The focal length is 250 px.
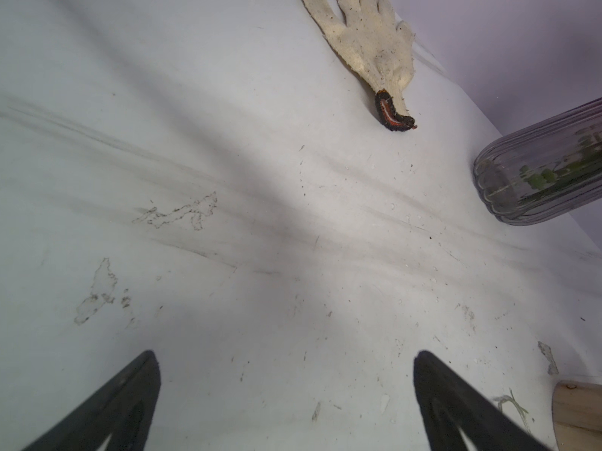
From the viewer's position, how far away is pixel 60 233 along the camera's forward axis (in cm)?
11.4

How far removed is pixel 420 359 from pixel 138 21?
247mm

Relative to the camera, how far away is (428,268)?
227 millimetres

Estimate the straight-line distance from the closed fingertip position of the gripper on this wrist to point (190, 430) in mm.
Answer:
64

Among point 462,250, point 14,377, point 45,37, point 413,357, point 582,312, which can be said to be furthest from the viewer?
point 582,312

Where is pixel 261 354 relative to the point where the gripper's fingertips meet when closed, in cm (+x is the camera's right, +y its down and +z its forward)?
(-1.8, 1.8, 4.4)

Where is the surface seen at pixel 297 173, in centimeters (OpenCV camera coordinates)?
(-0.3, -3.7, 19.1)

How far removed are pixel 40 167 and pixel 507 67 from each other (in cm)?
52.8

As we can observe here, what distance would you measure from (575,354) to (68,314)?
0.463m

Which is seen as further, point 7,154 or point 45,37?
point 45,37

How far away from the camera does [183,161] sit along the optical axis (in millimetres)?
152

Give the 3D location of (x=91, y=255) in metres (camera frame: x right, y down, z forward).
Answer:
(-0.100, 0.014, 0.117)

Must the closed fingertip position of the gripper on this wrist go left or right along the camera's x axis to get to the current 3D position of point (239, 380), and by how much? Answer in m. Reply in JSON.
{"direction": "left", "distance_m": 0.028}

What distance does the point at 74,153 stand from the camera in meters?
0.126

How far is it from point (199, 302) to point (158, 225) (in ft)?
0.148

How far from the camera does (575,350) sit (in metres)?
0.303

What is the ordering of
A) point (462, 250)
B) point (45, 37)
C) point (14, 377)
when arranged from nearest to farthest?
point (14, 377) → point (45, 37) → point (462, 250)

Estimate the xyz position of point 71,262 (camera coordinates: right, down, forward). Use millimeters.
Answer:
(-106, 16, 113)

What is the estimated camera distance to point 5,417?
90mm

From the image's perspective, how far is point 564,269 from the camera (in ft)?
1.176

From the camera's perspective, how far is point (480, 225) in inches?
11.50

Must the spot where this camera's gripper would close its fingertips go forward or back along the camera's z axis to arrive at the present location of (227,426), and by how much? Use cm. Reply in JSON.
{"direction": "forward", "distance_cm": 2.7}

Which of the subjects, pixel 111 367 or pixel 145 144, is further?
pixel 145 144

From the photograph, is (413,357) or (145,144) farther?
(413,357)

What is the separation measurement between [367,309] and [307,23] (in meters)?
0.267

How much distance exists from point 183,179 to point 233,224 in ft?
0.127

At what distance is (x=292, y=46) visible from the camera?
0.775ft
